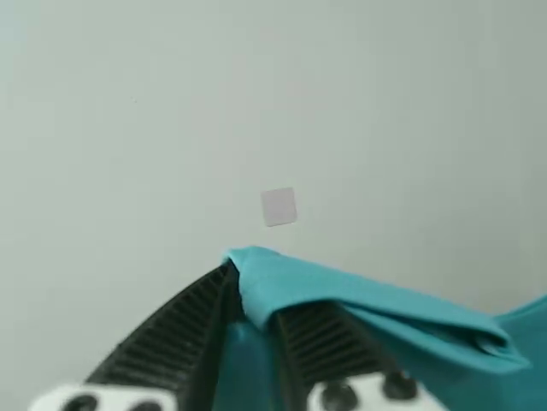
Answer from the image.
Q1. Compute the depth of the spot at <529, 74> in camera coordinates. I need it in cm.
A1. 77.1

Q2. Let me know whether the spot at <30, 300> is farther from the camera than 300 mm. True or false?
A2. true

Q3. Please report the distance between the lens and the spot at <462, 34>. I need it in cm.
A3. 73.1

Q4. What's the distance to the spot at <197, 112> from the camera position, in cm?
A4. 60.9

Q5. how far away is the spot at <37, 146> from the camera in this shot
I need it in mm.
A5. 548

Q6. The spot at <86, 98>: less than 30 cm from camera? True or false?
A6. false

